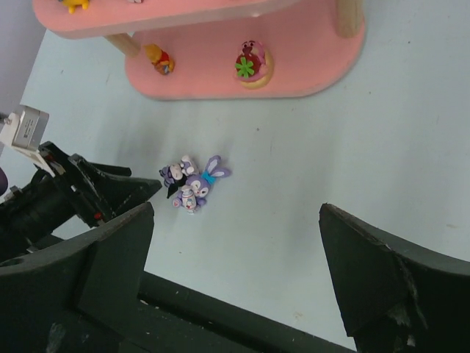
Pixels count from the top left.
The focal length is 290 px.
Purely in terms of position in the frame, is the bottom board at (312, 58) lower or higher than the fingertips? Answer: Higher.
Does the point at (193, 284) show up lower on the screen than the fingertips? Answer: Yes.
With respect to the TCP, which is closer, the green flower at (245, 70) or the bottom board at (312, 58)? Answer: The green flower.
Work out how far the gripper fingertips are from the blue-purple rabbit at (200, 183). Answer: 26.2 cm.
